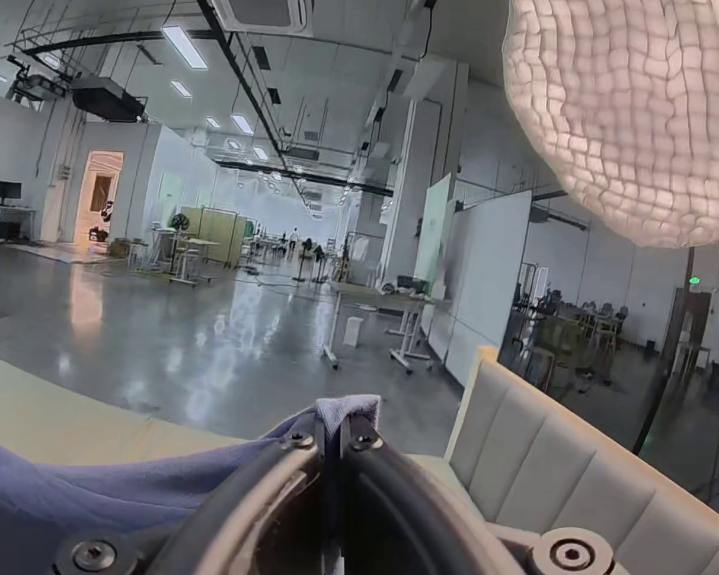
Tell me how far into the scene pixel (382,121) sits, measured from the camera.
257.0 in

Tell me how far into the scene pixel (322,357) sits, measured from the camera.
128.2 in

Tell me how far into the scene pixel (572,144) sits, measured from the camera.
29.6 in

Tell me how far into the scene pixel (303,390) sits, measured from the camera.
95.6 in

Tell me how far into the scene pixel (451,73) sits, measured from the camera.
217.8 in

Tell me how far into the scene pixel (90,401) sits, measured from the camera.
31.4 in

